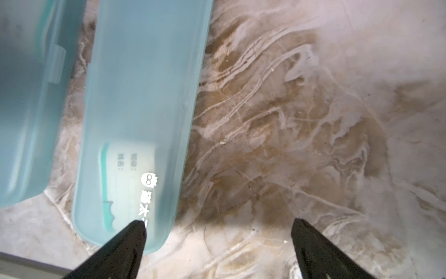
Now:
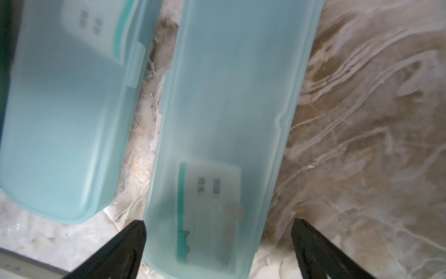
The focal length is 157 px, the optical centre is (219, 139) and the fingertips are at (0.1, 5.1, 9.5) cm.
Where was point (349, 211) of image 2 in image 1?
[256, 178]
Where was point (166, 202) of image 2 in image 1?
[92, 178]
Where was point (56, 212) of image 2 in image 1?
out of view
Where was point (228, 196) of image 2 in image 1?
[144, 167]
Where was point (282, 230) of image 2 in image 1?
[203, 199]
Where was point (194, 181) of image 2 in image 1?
[114, 157]
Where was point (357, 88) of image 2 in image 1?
[254, 76]
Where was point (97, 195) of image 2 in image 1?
[25, 178]
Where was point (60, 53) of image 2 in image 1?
out of view
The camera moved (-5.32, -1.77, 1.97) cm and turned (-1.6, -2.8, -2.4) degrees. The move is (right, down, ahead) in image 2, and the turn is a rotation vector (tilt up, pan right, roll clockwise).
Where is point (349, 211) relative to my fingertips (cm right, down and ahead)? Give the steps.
Match in image 1: (256, 178)
Lens distortion: small
Without the rotation = (256, 178) rotated by (1.6, 2.8, 2.4) degrees = (262, 176)
Disparity in x = 262 - 349 = -87 px
Pixels from centre = 262 - 219 = 43 px
Depth = (focal length × move right - pixels from centre × move ahead) / disparity = (157 × (-5.32) - 43 × 1.97) / (-87) = (-835.24 - 84.71) / (-87) = -919.95 / (-87) = 10.6 cm
Right of the camera ≈ 8.8 cm
Down from the camera ≈ 4.6 cm
Offset = (right, down, depth) - fingertips = (8.8, 4.6, 10.6) - (0.1, 5.1, 9.5) = (8.7, -0.5, 1.1) cm
Between the fingers? no
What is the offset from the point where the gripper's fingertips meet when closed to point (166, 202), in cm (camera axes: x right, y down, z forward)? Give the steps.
Match in image 1: (92, 178)
Lens distortion: small
Without the rotation = (92, 178) rotated by (1.6, 2.8, 2.4) degrees = (104, 167)
Disparity in x = 104 - 166 = -62 px
Pixels from centre = 104 - 219 = -115 px
Depth = (focal length × move right - pixels from centre × move ahead) / disparity = (157 × (-5.32) - (-115) × 1.97) / (-62) = (-835.24 - (-226.55)) / (-62) = -608.69 / (-62) = 9.8 cm
Right of the camera ≈ -3.3 cm
Down from the camera ≈ 3.7 cm
Offset = (right, down, depth) - fingertips = (-3.3, 3.7, 9.8) - (0.1, 5.1, 9.5) = (-3.4, -1.4, 0.3) cm
Between the fingers? maybe
